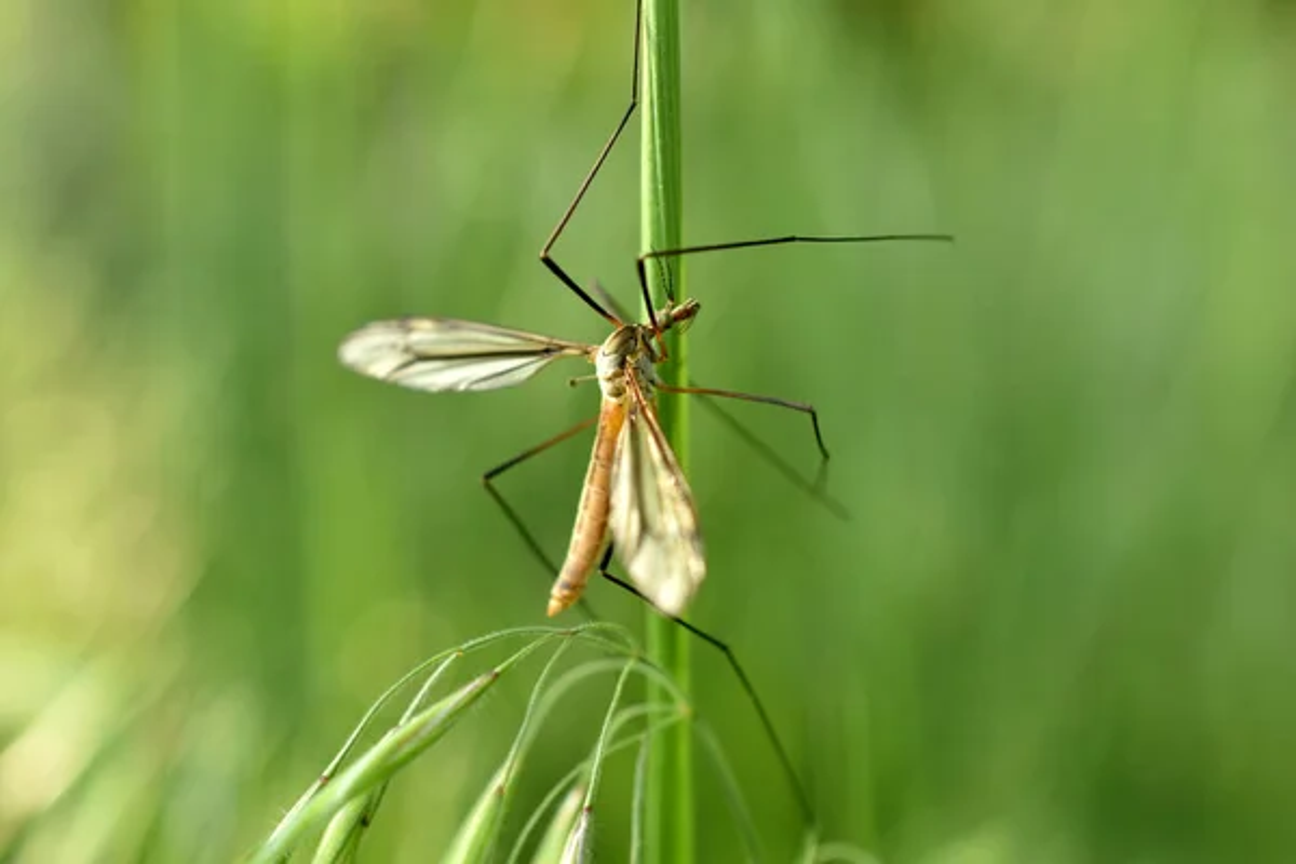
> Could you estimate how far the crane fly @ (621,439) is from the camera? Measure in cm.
10 cm.
